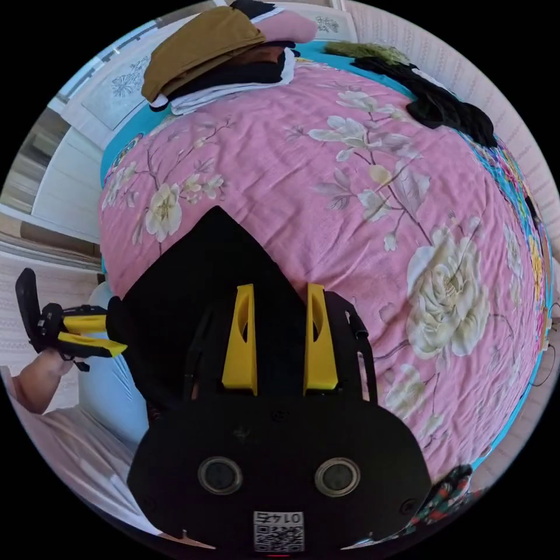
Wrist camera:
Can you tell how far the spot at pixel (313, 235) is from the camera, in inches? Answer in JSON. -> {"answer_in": 6.9}
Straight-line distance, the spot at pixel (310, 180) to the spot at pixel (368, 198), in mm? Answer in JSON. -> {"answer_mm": 77}
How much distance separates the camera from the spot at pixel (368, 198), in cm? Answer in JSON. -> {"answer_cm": 16.9}
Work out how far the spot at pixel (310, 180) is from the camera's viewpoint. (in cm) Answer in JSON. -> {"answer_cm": 17.8}
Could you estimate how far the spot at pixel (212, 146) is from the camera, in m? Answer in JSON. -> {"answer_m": 0.191}
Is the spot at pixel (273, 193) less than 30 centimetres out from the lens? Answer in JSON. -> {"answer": true}
